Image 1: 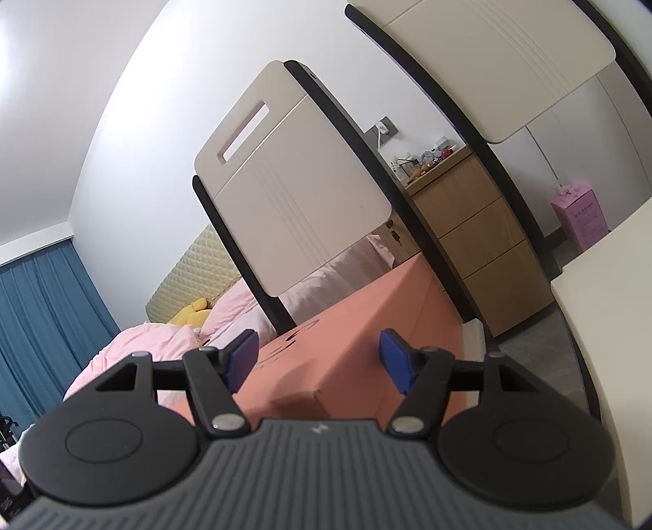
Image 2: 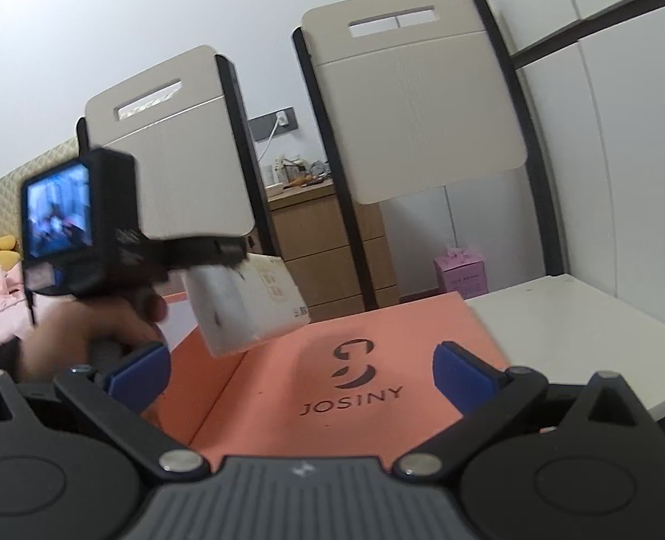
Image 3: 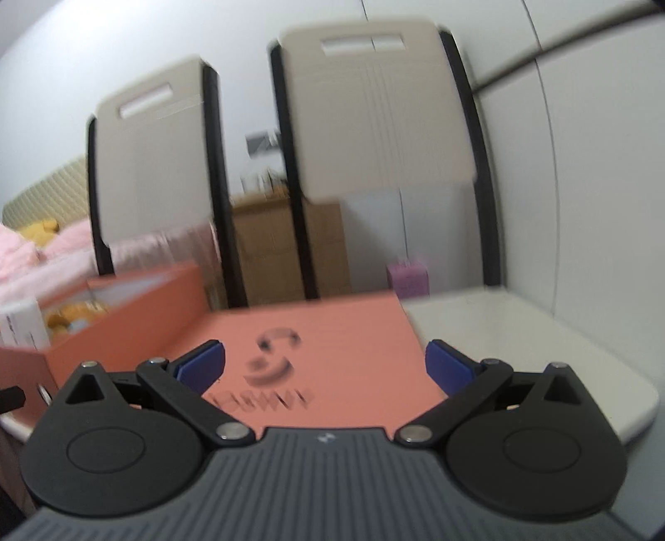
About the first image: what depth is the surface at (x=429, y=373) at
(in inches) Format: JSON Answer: {"result_in": 3.1}
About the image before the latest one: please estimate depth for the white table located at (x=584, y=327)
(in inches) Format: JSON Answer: {"result_in": 16.5}
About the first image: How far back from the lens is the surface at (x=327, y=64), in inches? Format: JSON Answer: {"result_in": 45.4}
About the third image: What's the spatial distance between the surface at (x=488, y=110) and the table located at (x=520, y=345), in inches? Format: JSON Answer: {"result_in": 15.0}
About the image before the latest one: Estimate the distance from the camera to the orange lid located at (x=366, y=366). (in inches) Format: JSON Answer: {"result_in": 17.0}
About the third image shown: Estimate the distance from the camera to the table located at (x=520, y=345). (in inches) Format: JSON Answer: {"result_in": 11.8}
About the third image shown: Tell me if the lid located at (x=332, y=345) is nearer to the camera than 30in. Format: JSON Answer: {"result": true}
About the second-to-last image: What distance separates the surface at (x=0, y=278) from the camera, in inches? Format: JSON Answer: {"result_in": 33.6}
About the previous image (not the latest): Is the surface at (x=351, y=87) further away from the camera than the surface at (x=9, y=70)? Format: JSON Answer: {"result": false}
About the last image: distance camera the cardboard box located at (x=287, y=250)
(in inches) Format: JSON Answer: {"result_in": 38.3}
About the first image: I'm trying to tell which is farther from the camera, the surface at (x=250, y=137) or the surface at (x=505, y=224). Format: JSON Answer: {"result": "surface at (x=505, y=224)"}
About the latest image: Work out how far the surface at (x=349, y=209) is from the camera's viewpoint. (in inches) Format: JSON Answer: {"result_in": 53.7}
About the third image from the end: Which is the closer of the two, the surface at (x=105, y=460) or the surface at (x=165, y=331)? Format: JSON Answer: {"result": "surface at (x=105, y=460)"}
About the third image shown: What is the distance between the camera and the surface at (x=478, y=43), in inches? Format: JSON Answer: {"result_in": 14.9}
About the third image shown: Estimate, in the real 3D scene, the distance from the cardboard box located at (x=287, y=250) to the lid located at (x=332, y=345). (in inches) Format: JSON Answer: {"result_in": 26.4}
